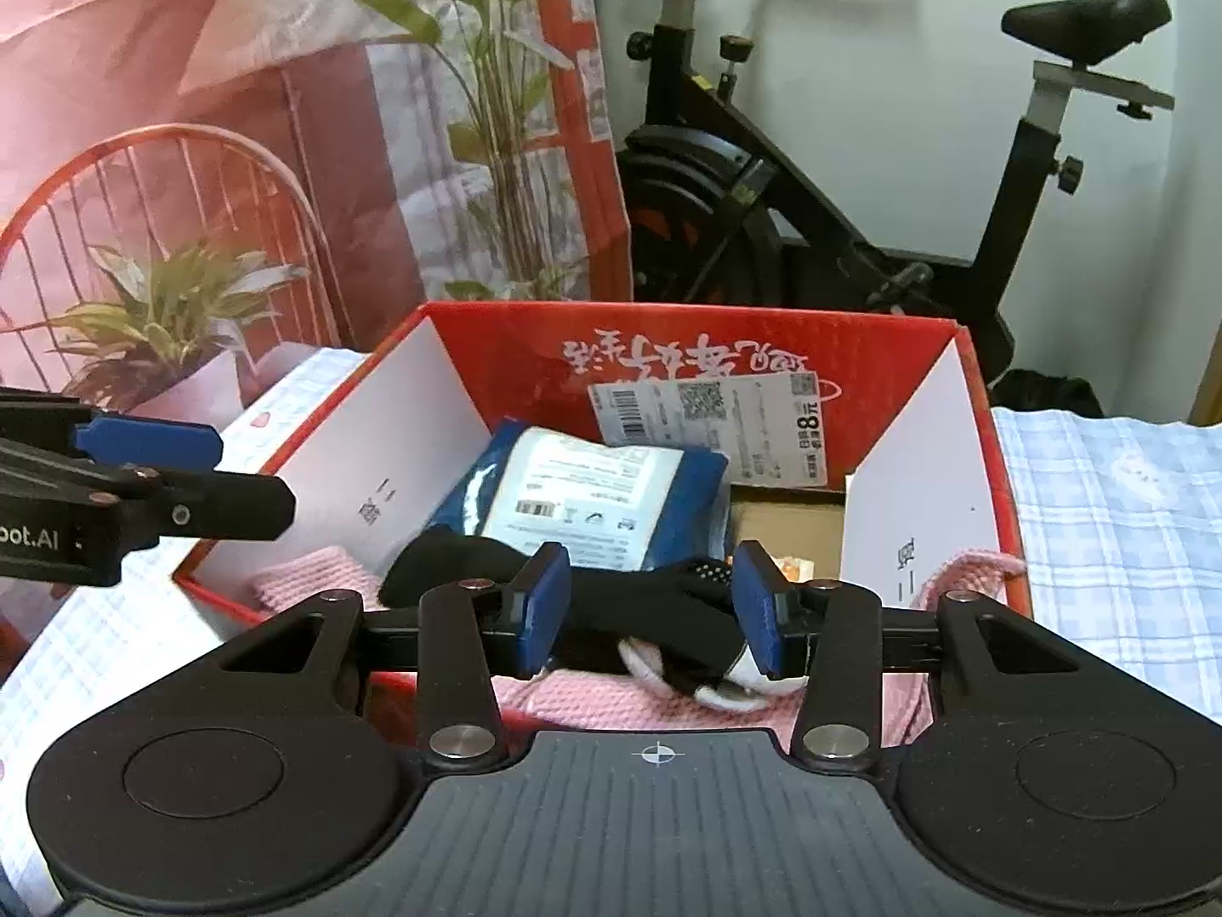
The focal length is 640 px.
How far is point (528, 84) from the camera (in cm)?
77.9
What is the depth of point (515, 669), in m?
0.091
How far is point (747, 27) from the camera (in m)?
1.074
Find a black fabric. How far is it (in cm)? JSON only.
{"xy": [673, 607], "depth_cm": 21.8}
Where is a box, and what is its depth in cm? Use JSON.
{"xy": [380, 454], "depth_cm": 31.9}
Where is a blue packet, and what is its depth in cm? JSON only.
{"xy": [630, 508], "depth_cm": 30.3}
